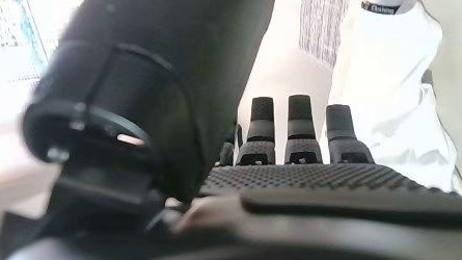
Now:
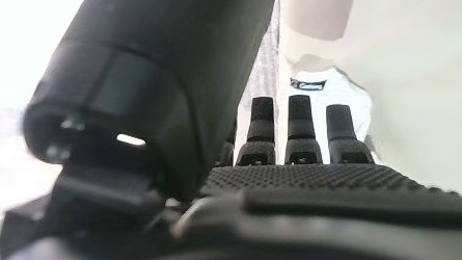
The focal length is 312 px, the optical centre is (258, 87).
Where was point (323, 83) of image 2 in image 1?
[395, 11]
